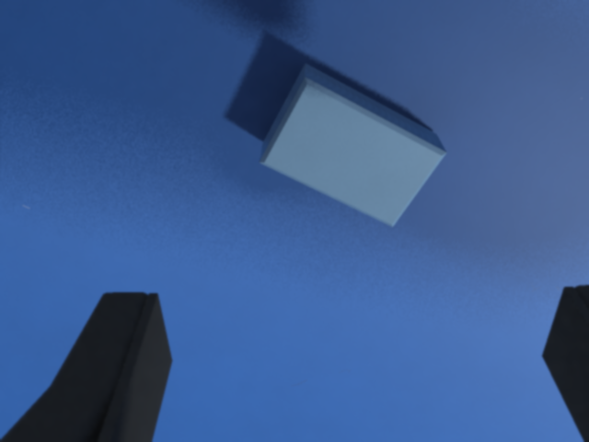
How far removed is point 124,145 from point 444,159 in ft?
0.347

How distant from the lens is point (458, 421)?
9.63 inches

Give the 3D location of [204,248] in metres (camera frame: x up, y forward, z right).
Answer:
(-0.010, 0.200, -0.033)

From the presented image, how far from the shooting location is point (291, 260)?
0.202 metres

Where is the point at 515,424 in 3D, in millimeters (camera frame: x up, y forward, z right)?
(-91, 245, 99)

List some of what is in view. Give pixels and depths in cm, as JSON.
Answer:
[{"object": "block", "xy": [351, 146], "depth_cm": 16.0}]

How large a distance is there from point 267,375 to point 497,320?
0.317 ft

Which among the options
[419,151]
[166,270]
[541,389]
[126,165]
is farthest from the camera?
[541,389]

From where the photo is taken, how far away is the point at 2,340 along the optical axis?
22.6 centimetres

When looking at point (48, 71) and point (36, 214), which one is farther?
point (36, 214)

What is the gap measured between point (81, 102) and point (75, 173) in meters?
0.026

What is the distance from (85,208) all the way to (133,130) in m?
0.037

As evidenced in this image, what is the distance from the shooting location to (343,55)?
16.4cm

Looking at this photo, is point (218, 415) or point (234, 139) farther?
point (218, 415)

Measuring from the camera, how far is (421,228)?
0.194m

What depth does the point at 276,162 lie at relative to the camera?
0.163 m

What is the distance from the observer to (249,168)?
0.184 meters

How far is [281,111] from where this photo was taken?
16.8 cm
